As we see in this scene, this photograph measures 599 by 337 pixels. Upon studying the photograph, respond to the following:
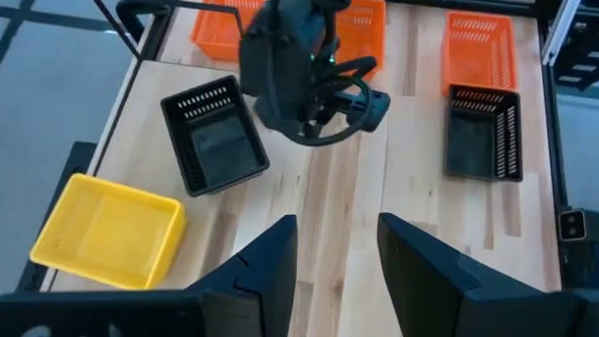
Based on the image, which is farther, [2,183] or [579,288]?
[2,183]

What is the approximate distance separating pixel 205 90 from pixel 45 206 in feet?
4.429

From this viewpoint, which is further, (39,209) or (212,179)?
(39,209)

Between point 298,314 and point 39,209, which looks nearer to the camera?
point 298,314

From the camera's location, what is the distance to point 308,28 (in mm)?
274

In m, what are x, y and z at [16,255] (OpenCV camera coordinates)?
(-1.165, 0.360, 1.323)

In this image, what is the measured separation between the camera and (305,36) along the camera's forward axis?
27.0 cm

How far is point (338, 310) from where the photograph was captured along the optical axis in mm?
456

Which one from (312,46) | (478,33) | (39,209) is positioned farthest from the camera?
(39,209)

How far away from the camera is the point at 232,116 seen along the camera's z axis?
525 millimetres

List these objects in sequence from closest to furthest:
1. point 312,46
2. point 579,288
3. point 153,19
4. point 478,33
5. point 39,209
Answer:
point 312,46 → point 579,288 → point 478,33 → point 153,19 → point 39,209

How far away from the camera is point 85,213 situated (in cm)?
43.6

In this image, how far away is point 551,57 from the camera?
1.914 ft

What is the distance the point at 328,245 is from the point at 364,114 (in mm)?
235

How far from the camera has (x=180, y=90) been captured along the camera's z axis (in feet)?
1.783

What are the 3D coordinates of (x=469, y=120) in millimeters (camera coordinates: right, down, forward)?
(300, -85, 551)

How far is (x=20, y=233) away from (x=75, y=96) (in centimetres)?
67.1

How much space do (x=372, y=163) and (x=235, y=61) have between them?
0.314 meters

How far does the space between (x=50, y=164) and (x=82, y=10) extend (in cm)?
91.2

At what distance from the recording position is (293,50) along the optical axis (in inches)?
10.43

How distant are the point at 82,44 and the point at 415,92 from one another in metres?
1.831

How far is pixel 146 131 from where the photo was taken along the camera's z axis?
0.519m

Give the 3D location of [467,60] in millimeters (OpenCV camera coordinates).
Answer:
(318, -205, 593)
